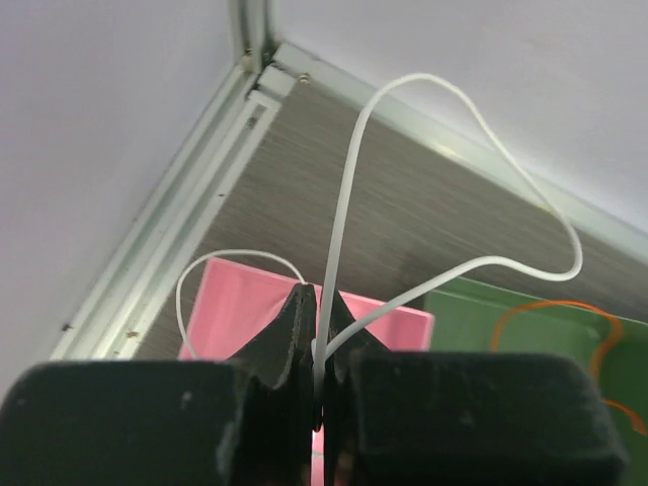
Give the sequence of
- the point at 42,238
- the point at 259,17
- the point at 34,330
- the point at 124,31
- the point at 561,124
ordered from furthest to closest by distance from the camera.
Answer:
the point at 259,17 > the point at 561,124 > the point at 34,330 > the point at 42,238 > the point at 124,31

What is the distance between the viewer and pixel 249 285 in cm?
31.6

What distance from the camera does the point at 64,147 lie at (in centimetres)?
22.9

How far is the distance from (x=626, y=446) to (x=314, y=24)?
420 mm

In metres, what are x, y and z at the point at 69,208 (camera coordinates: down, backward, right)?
(-0.024, -0.260, -0.169)

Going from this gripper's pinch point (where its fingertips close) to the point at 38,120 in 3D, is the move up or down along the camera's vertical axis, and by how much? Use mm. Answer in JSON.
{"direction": "up", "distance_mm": 82}

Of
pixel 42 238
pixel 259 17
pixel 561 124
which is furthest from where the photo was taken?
pixel 259 17

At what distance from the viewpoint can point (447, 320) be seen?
331 mm

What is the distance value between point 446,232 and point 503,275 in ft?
0.207

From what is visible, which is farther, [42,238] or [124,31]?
[42,238]

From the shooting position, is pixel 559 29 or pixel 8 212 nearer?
pixel 8 212

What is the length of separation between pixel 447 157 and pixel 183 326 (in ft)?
0.880

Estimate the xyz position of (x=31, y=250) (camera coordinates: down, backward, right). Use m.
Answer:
(0.003, -0.245, -0.183)

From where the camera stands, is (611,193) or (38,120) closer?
(38,120)

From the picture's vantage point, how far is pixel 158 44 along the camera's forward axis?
0.866ft

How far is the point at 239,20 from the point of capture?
340mm

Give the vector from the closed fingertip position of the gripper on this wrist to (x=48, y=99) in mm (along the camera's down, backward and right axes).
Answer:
(-93, -52, -138)

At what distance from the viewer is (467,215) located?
35.2 cm

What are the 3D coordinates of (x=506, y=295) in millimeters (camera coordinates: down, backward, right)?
(38, -299, 137)

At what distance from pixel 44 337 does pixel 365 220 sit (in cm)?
27.2

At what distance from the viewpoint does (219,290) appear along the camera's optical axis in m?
0.295

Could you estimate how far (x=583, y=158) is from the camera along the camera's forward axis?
1.105 ft

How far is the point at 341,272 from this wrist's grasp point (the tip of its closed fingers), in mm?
183

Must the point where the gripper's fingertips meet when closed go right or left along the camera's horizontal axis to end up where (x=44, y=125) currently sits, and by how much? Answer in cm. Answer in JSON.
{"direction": "left", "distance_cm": 14.4}

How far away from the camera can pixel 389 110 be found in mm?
374

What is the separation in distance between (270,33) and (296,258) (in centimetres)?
21.5

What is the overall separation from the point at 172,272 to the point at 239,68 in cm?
20.6
